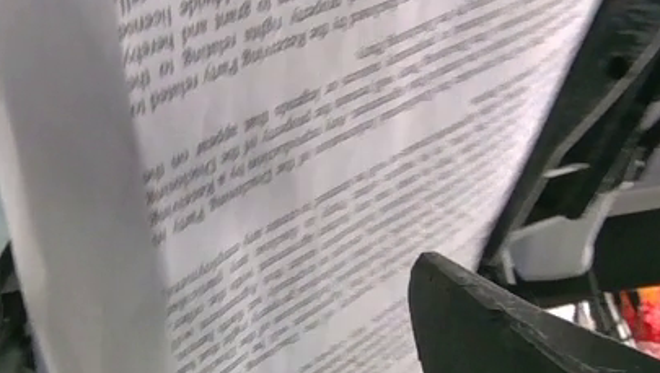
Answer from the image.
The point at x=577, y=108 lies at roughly 25 centimetres from the camera.
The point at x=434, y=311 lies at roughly 14 centimetres from the camera.
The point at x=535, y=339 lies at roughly 10 centimetres from the camera.
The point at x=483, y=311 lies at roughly 11 centimetres from the camera.
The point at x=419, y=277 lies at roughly 14 centimetres from the camera.
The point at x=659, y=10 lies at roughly 25 centimetres from the camera.
